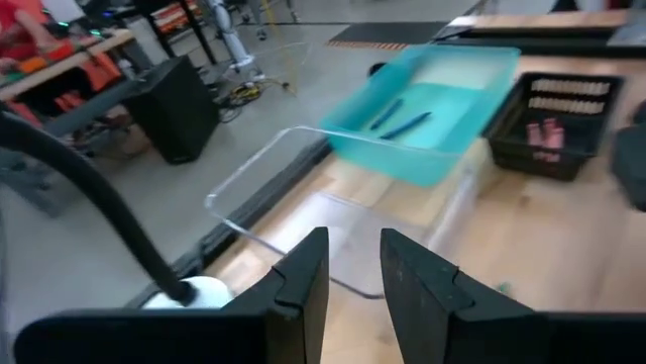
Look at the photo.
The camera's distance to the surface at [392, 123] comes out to 0.53 meters.
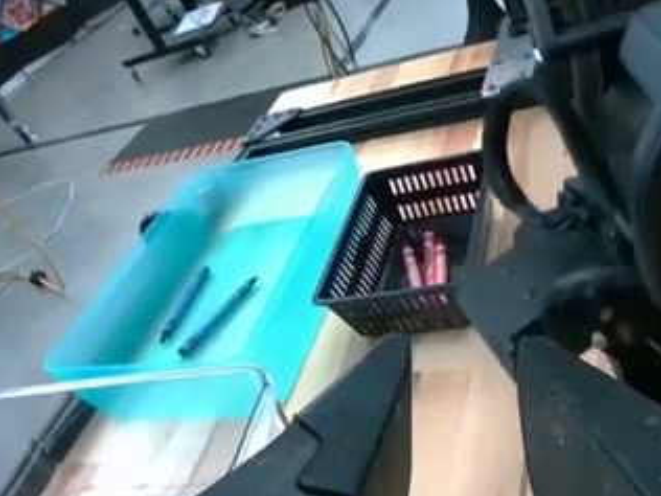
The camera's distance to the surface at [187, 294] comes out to 0.63 meters.
